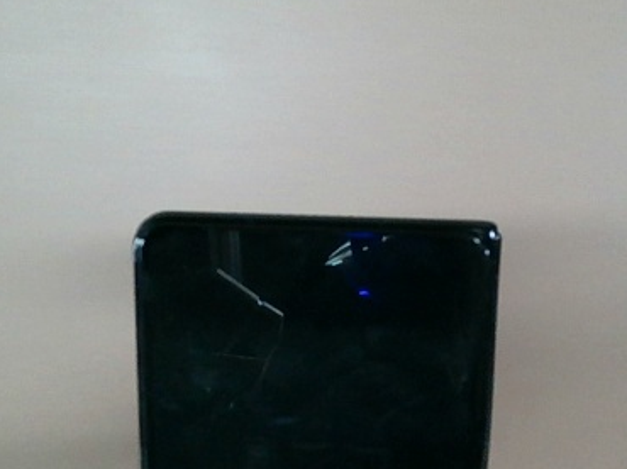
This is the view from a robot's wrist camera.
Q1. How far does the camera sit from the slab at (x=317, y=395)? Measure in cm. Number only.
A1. 12.6

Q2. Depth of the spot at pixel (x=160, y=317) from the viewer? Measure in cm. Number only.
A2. 13.0

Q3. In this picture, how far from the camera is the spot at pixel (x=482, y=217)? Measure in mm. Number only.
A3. 341

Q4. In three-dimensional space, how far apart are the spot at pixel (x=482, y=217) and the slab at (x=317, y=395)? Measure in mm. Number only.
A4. 235

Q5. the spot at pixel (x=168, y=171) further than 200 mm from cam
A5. yes

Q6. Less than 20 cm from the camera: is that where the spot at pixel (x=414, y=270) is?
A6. yes

